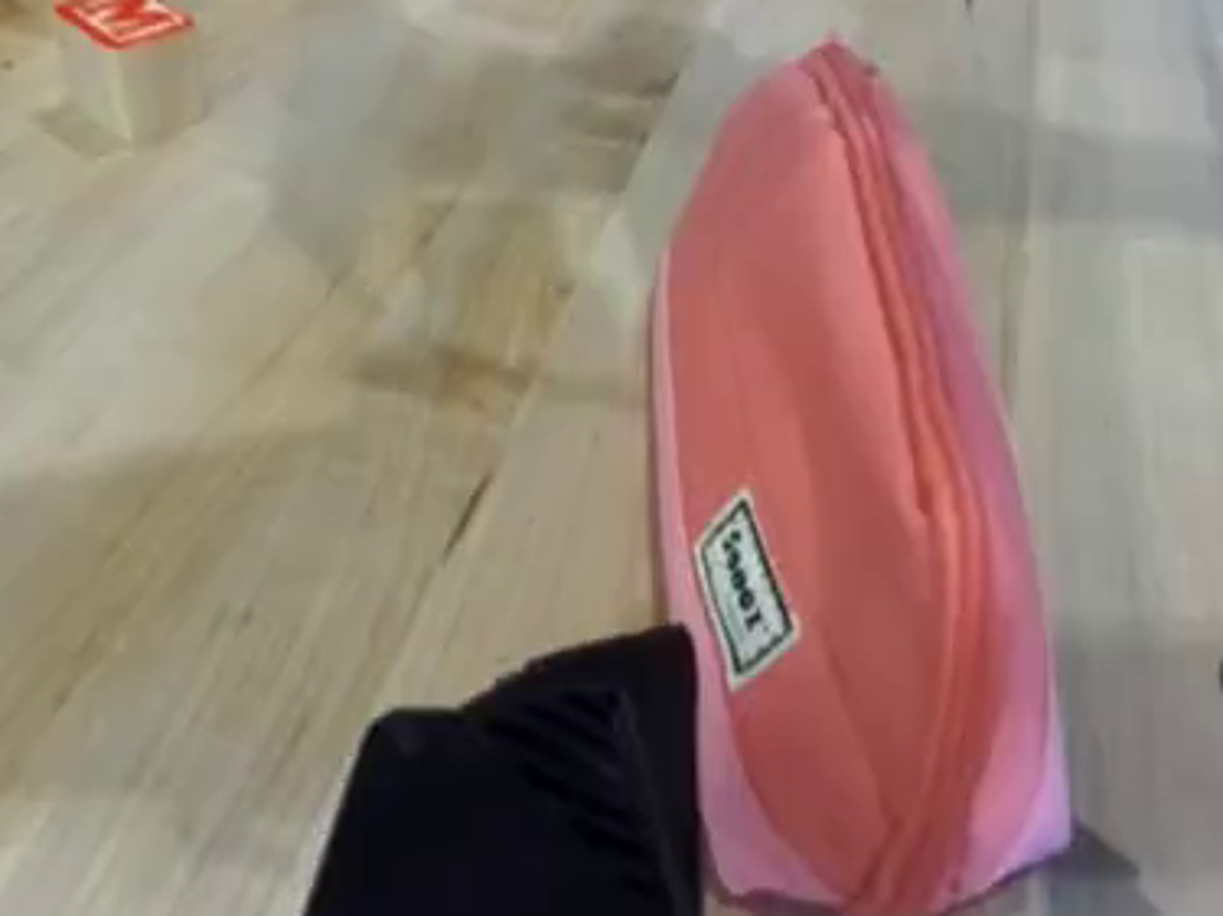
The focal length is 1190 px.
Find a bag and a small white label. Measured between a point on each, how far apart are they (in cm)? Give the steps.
Bag: pixel (846, 529), depth ≈ 22.1 cm
Small white label: pixel (745, 594), depth ≈ 22.8 cm
Difference in the image plane ≈ 2.2 cm
Depth difference = 22.8 - 22.1 = 0.7 cm
Distance = √(difference in the image plane² + depth difference²) = √(2.2² + 0.7²) = 2.3 cm
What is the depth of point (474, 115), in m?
0.403
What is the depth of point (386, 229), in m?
0.355
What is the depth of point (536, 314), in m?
0.343
